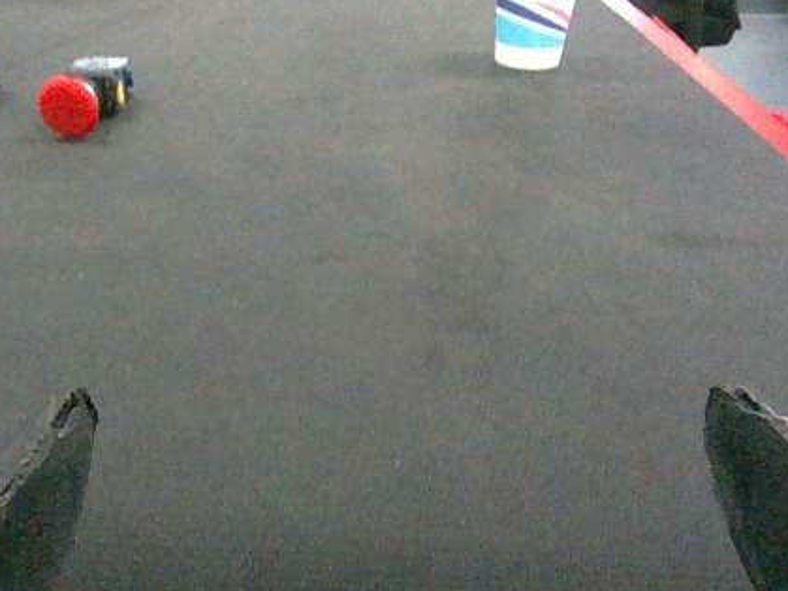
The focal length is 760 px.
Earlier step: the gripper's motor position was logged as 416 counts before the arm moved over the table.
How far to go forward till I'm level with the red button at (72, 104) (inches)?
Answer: 15.4
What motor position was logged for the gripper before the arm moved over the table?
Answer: 416 counts
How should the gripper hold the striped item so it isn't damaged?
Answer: Gently, without crushing its sides
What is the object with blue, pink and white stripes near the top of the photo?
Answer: It is a paper cup.
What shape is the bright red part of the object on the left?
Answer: Round, like a disc
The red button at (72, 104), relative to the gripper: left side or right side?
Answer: left
